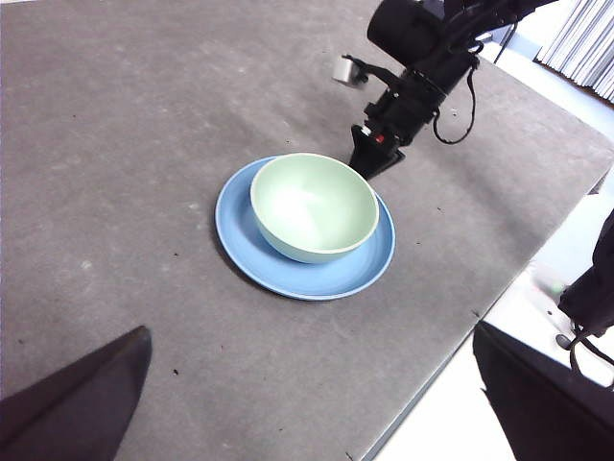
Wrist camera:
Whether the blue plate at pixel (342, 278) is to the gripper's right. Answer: Yep.
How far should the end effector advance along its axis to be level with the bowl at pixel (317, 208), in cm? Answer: About 39.1 centimeters.
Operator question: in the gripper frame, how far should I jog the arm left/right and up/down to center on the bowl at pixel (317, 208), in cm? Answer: 0.2 centimeters to the right; 8.6 centimeters down.
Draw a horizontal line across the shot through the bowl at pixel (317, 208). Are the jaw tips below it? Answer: Yep.
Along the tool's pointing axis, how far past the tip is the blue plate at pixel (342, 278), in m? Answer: About 0.314 meters.
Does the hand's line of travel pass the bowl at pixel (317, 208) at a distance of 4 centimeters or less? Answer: Nope.
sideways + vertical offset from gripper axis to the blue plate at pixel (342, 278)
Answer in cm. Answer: 2.9 centimeters to the right; 13.9 centimeters down.
